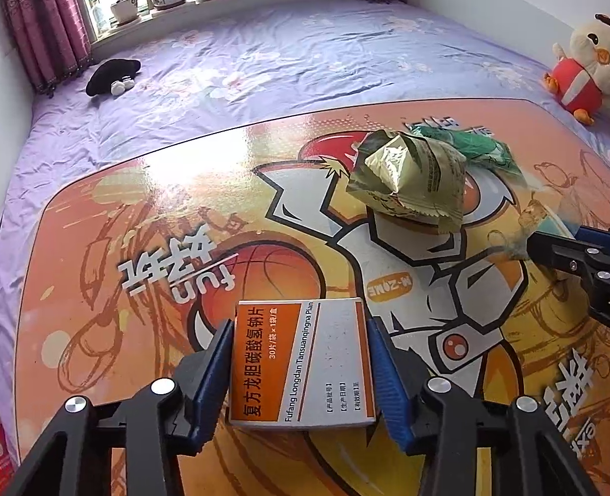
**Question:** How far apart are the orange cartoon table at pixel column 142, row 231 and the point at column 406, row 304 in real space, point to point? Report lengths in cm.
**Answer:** Around 14.9 centimeters.

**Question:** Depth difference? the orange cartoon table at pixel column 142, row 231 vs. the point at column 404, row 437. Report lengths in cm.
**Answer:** Estimated 9.8 centimeters.

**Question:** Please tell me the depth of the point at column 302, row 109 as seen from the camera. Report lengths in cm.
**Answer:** The camera is 71.3 centimeters from the point at column 302, row 109.

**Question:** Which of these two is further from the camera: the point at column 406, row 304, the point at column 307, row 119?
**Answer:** The point at column 307, row 119.

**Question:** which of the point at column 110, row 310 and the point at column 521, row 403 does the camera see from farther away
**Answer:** The point at column 110, row 310 is farther.

